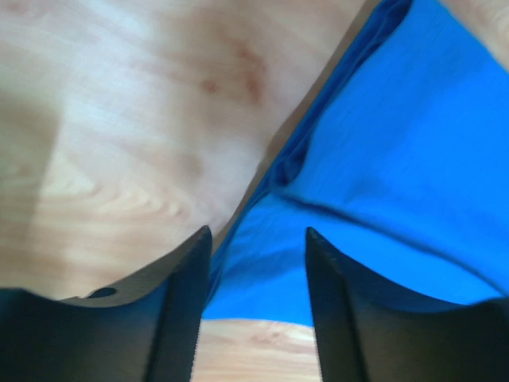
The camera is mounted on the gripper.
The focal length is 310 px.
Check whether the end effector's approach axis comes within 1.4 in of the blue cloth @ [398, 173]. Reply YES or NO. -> NO
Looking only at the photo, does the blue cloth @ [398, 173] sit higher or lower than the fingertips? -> In the photo, the blue cloth @ [398, 173] appears higher than the fingertips.
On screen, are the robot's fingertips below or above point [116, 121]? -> The robot's fingertips appear below point [116, 121] in the image.
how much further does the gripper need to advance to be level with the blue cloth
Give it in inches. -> It's 1.7 in.
